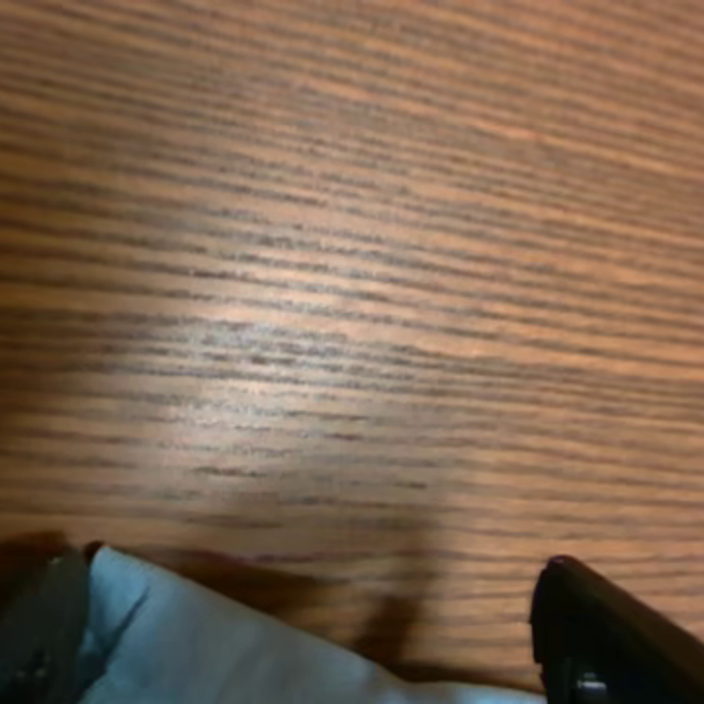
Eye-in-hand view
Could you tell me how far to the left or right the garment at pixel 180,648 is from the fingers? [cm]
Should be 2.0 cm left.

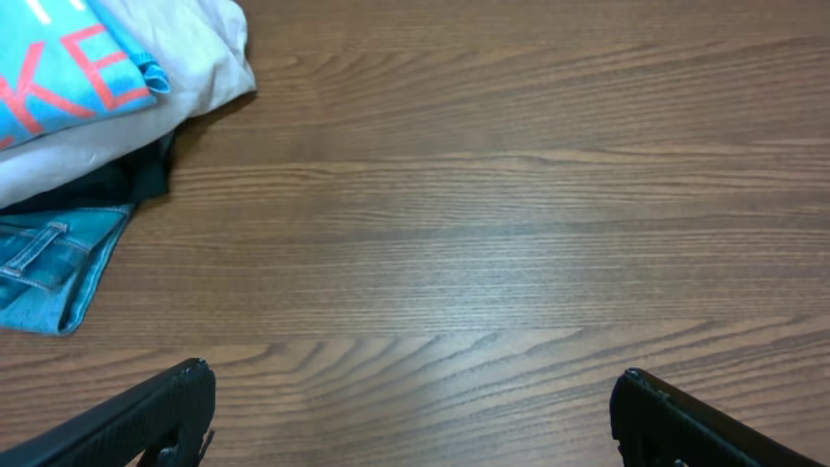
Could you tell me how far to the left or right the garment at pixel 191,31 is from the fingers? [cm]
Should be 19.0 cm left.

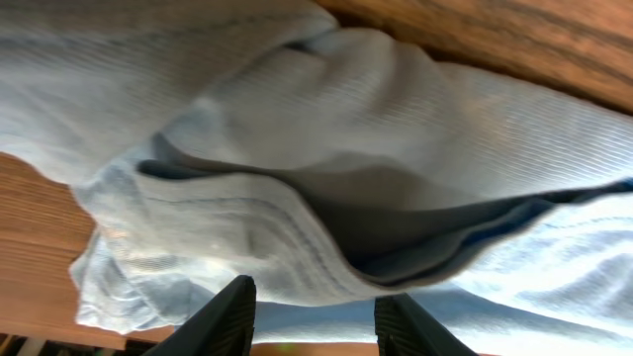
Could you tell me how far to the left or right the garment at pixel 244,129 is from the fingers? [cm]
Should be 1.6 cm left.

